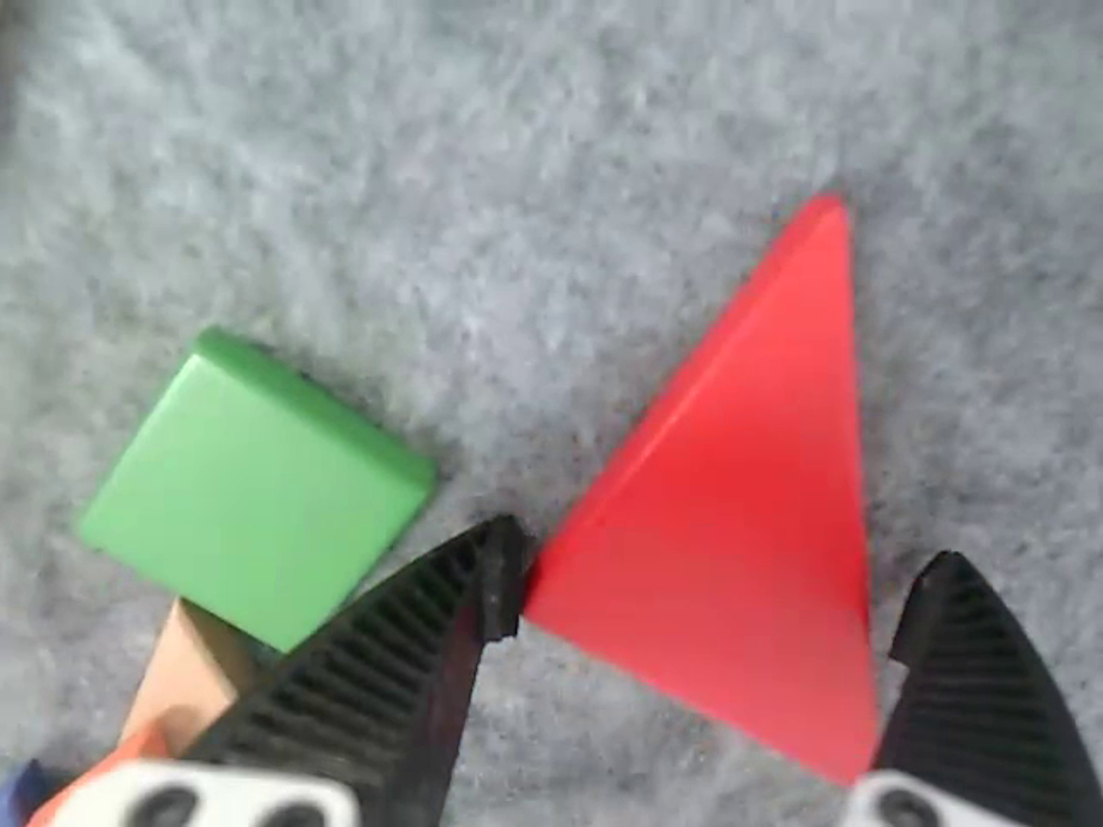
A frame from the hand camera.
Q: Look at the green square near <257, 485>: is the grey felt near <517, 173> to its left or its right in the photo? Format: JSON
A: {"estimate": "right"}
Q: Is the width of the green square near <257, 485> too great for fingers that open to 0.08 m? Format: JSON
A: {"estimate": false}
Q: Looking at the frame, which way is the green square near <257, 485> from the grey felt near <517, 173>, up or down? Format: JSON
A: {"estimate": "down"}
